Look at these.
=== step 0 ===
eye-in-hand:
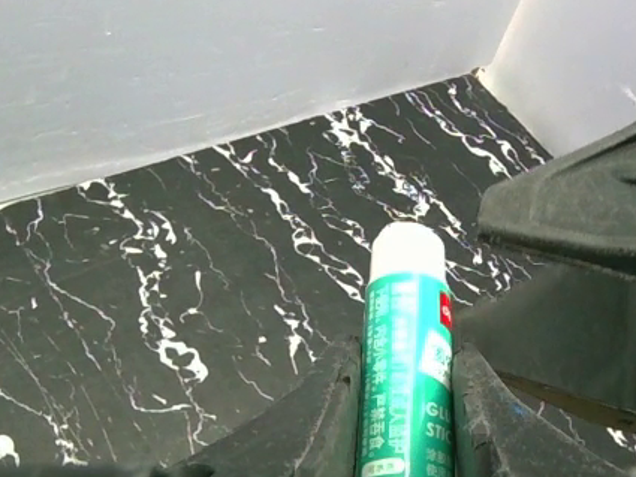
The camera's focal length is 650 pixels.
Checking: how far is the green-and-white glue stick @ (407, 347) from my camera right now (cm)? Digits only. 12.6
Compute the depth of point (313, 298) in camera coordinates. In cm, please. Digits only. 56.1
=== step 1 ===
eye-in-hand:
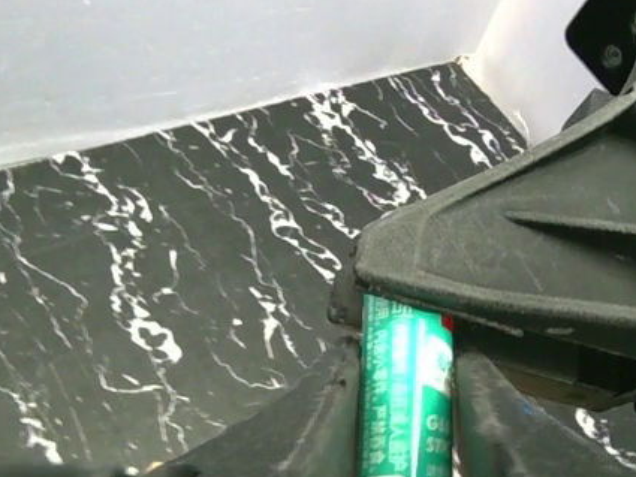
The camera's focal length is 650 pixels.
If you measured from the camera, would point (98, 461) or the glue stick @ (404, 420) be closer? glue stick @ (404, 420)
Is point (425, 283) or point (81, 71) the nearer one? point (425, 283)
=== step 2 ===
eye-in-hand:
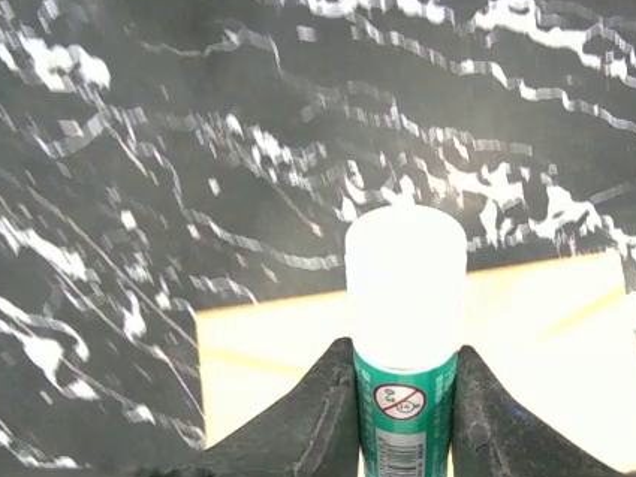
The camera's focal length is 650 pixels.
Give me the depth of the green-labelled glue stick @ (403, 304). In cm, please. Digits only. 10.4
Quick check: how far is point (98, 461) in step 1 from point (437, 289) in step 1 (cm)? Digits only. 36.7
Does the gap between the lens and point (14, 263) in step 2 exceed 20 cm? yes
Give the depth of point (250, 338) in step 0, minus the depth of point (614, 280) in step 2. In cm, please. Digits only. 20.5
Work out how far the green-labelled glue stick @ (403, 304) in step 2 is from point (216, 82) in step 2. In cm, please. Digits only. 30.1
